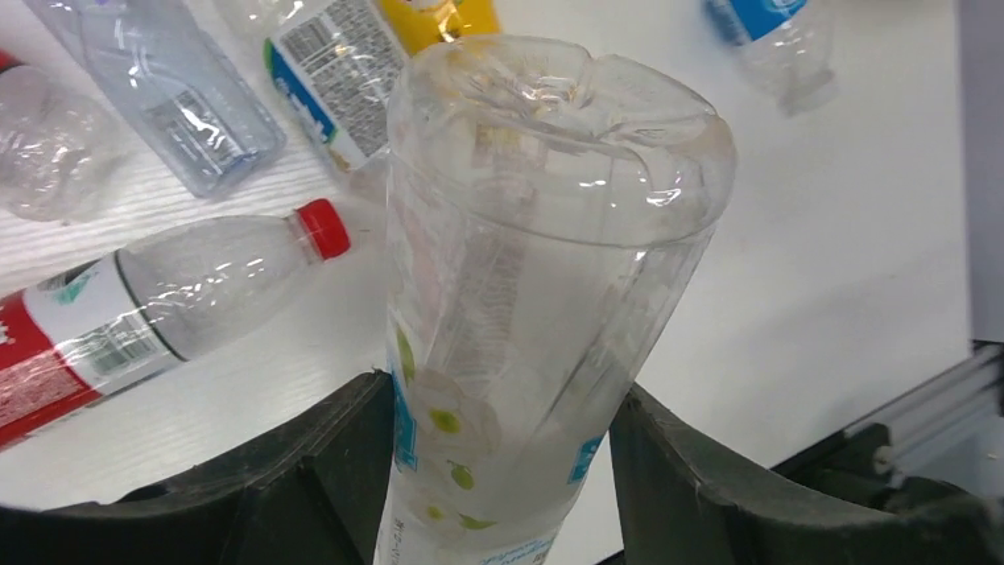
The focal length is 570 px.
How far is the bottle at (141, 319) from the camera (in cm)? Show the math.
Physical size ≈ 5.8 cm
Endpoints: (111, 255), (165, 370)
Size in pixels = √((165 - 111)² + (370 - 255)²) = 127 px
Distance from the camera = focal length × physical size / size in pixels = 570 × 5.8 / 127 = 26.0 cm
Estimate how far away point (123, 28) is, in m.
0.254
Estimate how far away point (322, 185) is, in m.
0.339
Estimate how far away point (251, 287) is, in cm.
29.3
